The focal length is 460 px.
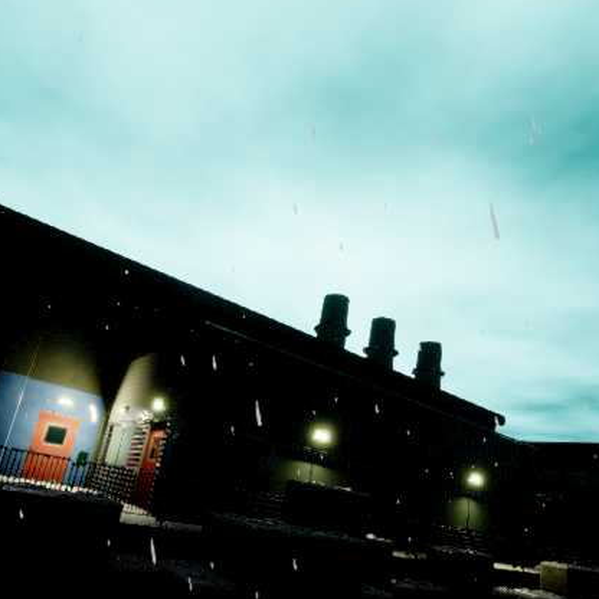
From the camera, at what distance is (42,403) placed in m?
16.2

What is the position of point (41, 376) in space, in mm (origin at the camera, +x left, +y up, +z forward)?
(9753, -3085, 16455)

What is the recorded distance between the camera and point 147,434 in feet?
44.4

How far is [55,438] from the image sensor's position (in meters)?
16.3

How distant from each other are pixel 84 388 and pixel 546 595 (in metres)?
18.1

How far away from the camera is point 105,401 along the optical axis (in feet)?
57.9

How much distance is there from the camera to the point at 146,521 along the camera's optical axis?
9121 mm

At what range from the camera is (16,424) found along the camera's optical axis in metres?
15.5

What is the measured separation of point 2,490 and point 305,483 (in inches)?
241

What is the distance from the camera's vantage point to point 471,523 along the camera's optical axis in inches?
687

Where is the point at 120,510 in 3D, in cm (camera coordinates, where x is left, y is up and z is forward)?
(312, -374, 739)

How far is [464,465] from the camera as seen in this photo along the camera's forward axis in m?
17.8

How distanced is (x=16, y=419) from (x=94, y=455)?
3.06m

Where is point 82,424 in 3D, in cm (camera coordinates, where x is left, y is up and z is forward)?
(845, -503, 1688)

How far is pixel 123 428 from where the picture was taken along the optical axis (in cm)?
1593
